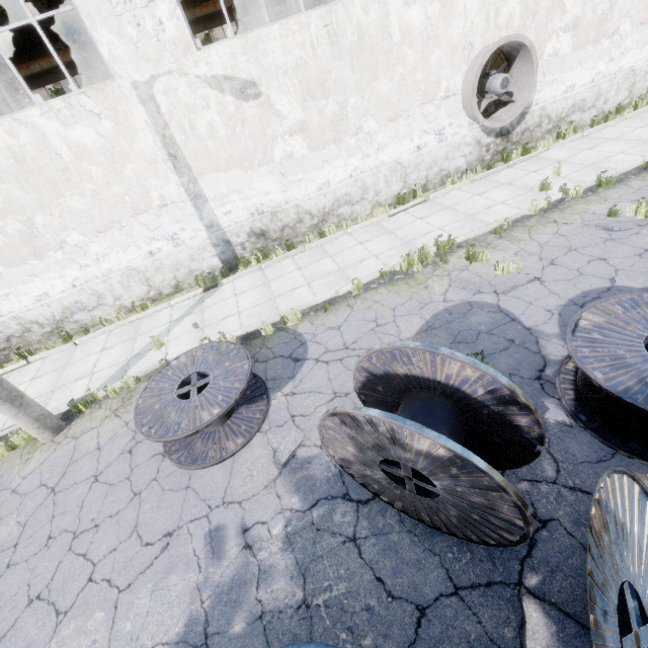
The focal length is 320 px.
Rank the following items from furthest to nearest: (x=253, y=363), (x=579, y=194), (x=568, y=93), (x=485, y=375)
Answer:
1. (x=568, y=93)
2. (x=579, y=194)
3. (x=253, y=363)
4. (x=485, y=375)

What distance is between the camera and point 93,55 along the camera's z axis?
19.9m

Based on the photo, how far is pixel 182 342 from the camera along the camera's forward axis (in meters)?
8.18

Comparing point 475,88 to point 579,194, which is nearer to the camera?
point 579,194

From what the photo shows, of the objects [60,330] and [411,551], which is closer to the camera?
[411,551]

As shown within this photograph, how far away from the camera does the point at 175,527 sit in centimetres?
461

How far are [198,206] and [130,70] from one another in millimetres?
3222

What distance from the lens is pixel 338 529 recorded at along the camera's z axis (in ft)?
13.1

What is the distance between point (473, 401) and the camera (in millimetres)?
3219

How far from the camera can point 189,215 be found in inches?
373

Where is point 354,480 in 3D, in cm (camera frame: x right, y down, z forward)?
(39, 196, 405)

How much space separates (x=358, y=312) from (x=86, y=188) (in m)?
7.78

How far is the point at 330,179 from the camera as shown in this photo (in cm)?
1014

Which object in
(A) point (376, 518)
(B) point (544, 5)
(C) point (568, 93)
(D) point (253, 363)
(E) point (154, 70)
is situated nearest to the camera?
(A) point (376, 518)

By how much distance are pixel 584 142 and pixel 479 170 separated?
3451 mm

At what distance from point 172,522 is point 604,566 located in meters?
4.98

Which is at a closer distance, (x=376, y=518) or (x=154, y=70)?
(x=376, y=518)

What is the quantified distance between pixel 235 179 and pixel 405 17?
6.15 meters

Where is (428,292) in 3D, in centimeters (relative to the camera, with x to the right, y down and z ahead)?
(229, -70, 707)

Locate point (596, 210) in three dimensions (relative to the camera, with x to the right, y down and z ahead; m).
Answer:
(6.41, -2.68, 7.61)

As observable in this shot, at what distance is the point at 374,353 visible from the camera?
353 cm

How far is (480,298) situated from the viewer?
6469mm

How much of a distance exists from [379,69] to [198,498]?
11021 millimetres
